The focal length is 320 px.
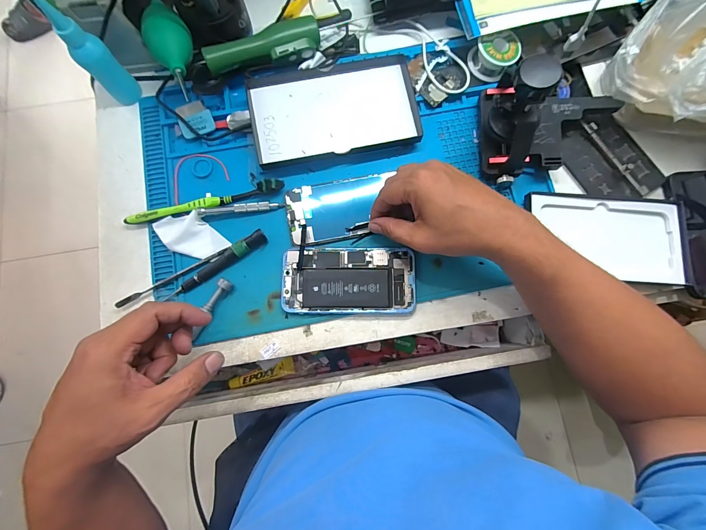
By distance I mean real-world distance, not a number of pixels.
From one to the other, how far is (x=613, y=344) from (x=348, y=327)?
0.792 ft

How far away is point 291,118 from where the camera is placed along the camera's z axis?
1.264 feet

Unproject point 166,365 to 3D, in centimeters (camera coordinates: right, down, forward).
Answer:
(-17.7, 9.5, 30.1)

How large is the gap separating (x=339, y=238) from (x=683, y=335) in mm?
323

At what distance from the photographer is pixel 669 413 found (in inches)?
10.32

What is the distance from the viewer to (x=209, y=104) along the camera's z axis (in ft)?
1.307

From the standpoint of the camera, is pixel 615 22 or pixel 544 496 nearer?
pixel 544 496

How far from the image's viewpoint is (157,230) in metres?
0.367

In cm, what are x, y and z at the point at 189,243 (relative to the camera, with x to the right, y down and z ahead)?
(-19.0, -2.6, 36.6)

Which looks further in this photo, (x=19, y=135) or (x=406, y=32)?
(x=19, y=135)

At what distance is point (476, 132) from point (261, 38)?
0.923 feet

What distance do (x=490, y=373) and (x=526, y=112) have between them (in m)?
0.383

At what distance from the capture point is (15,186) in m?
1.214

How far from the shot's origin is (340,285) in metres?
0.356

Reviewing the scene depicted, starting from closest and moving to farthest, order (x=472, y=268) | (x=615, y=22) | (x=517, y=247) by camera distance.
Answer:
(x=517, y=247), (x=472, y=268), (x=615, y=22)

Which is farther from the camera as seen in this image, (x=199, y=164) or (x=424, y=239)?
(x=199, y=164)

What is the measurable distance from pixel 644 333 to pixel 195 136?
0.498 m

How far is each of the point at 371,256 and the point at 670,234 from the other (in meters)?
0.342

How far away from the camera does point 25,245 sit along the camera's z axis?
1.223 meters

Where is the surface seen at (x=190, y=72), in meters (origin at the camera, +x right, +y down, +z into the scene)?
(-0.192, -0.227, 0.370)

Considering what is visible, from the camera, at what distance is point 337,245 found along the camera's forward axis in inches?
14.39

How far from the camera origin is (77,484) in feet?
0.768

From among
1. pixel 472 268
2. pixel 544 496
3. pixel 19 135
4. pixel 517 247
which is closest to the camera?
pixel 544 496
